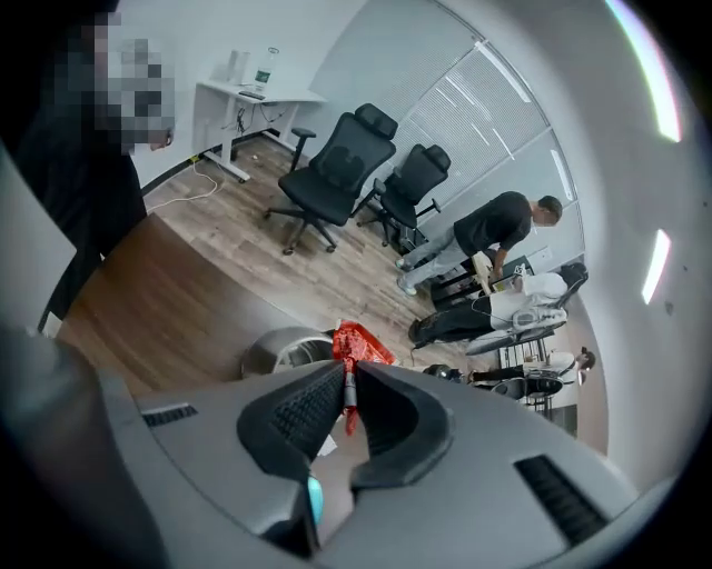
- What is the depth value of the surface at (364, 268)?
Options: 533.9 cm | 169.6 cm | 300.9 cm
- 169.6 cm
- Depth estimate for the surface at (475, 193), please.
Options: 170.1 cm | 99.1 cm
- 170.1 cm
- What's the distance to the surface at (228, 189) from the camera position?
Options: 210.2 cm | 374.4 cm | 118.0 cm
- 118.0 cm
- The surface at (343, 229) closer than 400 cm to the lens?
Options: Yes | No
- Yes
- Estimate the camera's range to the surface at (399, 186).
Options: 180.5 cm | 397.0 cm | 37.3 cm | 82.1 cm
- 180.5 cm
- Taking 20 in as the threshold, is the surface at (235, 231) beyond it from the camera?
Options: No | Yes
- Yes
